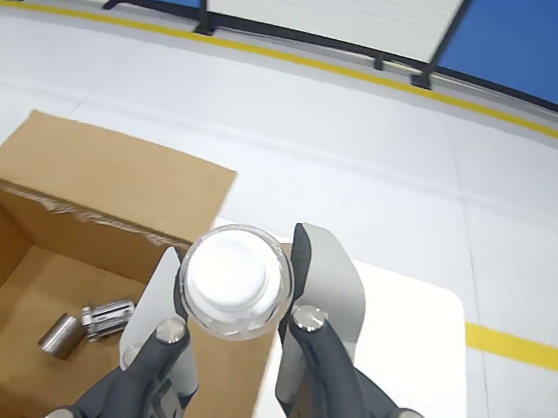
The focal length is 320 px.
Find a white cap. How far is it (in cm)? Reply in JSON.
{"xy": [233, 282], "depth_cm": 10.2}
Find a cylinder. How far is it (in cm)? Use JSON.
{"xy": [58, 335], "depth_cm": 40.1}
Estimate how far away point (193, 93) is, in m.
1.72
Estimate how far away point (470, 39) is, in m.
1.77
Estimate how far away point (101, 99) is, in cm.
162.4
